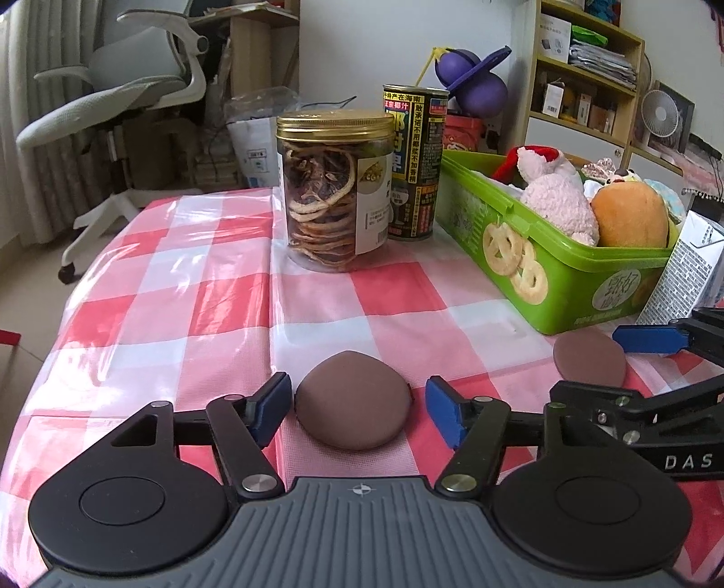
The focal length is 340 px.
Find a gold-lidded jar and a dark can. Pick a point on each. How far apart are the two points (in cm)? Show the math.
Gold-lidded jar: pixel (335, 156), depth: about 19.5 cm
Dark can: pixel (418, 111), depth: about 21.9 cm
Offset across the image: about 7.8 cm
Depth offset = 21.9 - 19.5 = 2.4 cm
Total distance = sqrt(offset across the image^2 + depth offset^2) = sqrt(7.8^2 + 2.4^2) = 8.2 cm
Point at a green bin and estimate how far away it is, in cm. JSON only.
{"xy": [587, 286], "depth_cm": 17.0}
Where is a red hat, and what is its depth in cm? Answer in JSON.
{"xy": [503, 174], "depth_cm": 29.9}
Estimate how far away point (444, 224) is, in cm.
30.2
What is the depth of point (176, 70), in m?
0.701
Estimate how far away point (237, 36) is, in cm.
78.9
